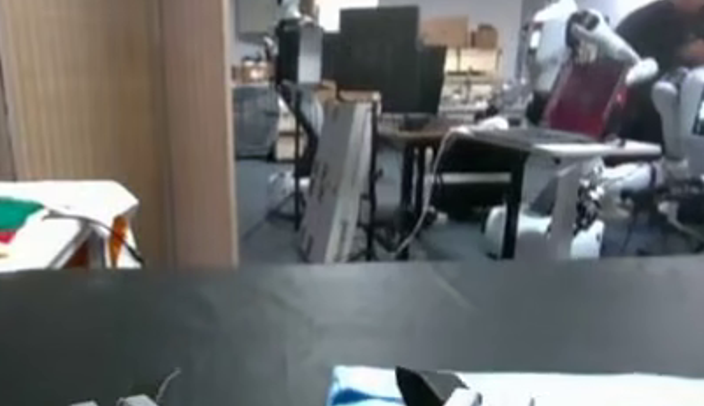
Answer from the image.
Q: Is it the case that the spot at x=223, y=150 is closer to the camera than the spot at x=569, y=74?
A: Yes.
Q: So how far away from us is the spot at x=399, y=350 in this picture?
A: 0.51 m.
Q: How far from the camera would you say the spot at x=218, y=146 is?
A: 1.60 m.
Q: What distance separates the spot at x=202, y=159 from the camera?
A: 1.71 m.
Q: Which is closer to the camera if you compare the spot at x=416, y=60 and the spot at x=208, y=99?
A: The spot at x=208, y=99.
